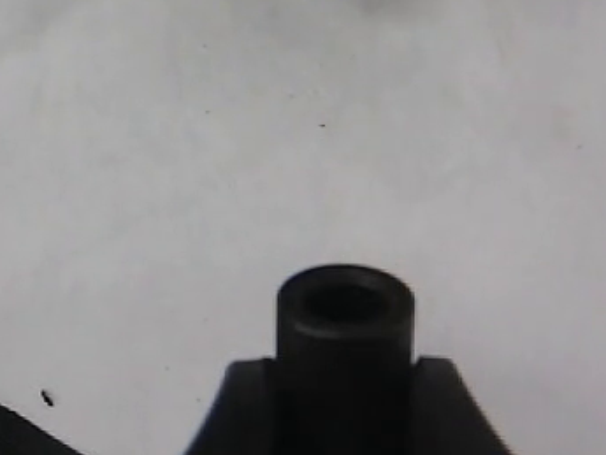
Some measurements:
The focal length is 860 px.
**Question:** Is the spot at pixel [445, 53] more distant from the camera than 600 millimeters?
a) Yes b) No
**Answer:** b

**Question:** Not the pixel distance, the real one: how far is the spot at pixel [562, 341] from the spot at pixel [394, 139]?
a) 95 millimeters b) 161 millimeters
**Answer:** a

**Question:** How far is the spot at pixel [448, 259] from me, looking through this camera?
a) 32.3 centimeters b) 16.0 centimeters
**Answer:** a

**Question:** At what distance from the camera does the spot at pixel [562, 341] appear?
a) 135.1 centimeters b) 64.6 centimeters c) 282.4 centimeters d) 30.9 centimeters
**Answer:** d

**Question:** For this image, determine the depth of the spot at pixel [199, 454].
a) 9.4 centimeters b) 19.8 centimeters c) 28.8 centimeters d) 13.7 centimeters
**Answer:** a

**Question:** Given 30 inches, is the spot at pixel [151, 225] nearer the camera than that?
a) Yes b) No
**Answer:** a

